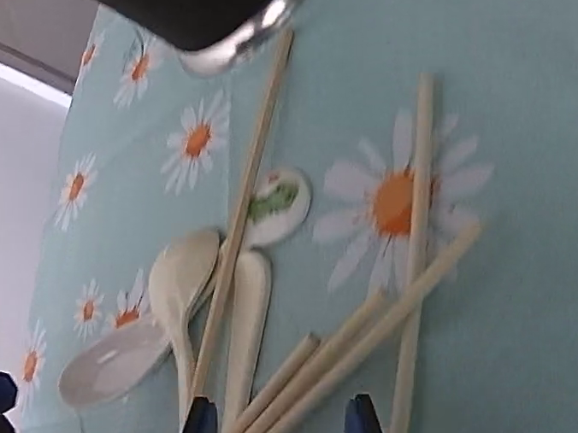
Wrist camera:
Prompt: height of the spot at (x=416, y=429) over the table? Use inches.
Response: 0.0

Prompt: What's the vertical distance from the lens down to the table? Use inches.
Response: 5.2

